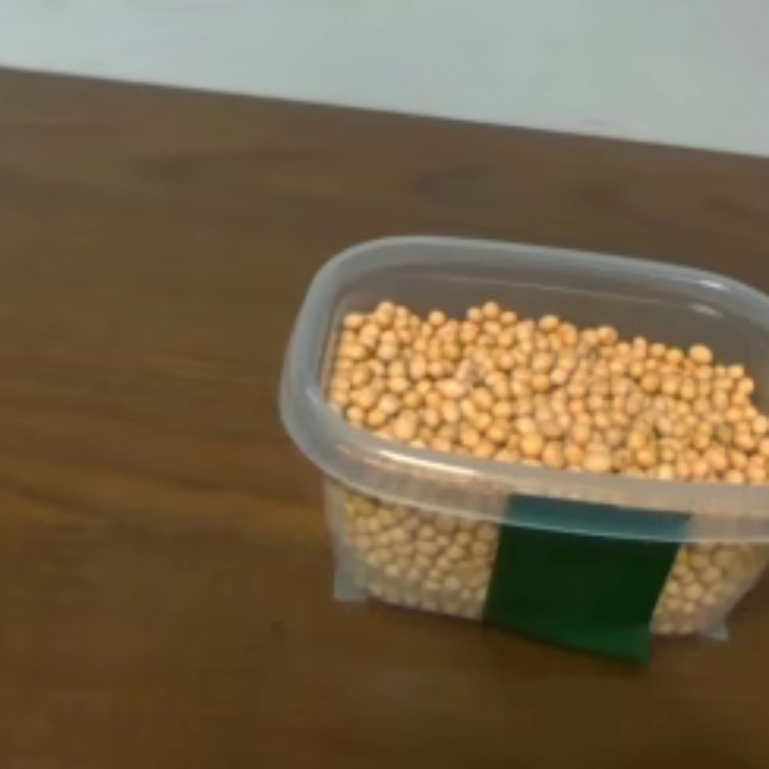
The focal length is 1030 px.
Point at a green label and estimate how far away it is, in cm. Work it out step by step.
Position in the image: (578, 581)
Opposite edges: (498, 552), (661, 589)
Span in the image = sqrt((661 - 498)^2 + (589 - 552)^2) = 167 px
Physical span ≈ 4.5 cm
Depth = focal length * physical span / span in the image = 1030 * 4.5 / 167 = 27.8 cm
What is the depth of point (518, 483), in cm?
24.9
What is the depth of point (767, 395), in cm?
31.9
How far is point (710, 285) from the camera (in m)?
0.340
